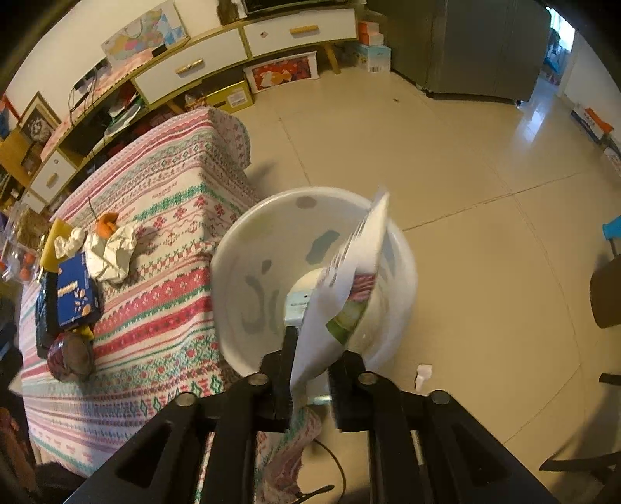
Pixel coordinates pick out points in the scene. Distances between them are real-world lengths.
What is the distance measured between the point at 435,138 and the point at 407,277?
0.722 metres

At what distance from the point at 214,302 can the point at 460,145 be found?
0.850 metres

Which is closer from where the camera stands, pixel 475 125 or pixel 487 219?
pixel 487 219

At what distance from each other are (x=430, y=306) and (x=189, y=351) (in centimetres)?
45.9

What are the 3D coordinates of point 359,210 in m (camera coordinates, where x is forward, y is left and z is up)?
(0.209, -0.044, 0.057)

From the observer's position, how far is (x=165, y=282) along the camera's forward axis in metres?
0.192

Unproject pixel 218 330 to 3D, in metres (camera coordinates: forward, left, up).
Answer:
(0.188, 0.079, -0.049)

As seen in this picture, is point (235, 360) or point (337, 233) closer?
point (235, 360)

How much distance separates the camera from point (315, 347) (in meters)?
0.082

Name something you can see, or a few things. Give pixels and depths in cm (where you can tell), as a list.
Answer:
- small white scrap (422,374): 41.2 cm
- white bin (232,271): 23.4 cm
- pale blue carton (296,306)
- white printed packet (349,271): 8.7 cm

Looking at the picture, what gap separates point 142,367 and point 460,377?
0.541m

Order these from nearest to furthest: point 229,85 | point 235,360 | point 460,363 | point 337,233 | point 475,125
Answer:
1. point 235,360
2. point 337,233
3. point 460,363
4. point 475,125
5. point 229,85

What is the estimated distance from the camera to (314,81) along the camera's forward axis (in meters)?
0.839

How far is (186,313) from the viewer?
185 millimetres

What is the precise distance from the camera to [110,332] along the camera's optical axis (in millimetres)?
184

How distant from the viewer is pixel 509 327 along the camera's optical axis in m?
0.410

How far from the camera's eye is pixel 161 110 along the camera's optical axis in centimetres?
75.9

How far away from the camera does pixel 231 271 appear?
231 millimetres
